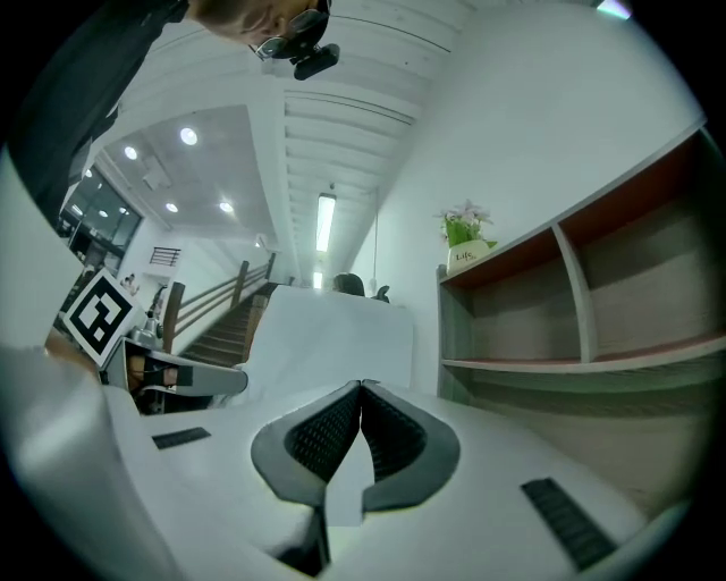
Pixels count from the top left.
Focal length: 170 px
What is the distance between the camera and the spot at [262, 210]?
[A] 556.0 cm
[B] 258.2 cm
B
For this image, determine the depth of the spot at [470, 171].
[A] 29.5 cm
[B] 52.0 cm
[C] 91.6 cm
B
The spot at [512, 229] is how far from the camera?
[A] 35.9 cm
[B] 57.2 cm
A
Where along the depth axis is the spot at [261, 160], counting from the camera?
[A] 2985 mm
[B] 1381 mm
B
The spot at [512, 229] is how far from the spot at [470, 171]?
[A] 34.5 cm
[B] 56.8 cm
A
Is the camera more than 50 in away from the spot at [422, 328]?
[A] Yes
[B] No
B
